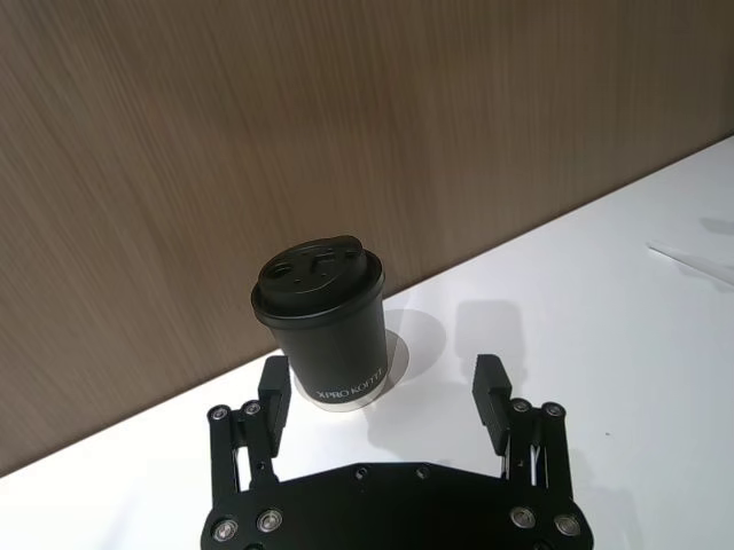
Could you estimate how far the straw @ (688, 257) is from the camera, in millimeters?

Roughly 393 mm

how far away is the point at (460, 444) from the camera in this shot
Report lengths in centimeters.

Roughly 27.6 cm

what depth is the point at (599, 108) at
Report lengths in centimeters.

Roughly 47.4 cm

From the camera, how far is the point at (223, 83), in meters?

Roughly 0.307 m

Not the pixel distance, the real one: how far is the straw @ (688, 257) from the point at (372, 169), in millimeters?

Roughly 288 mm

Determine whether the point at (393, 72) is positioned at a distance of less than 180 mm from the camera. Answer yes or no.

No

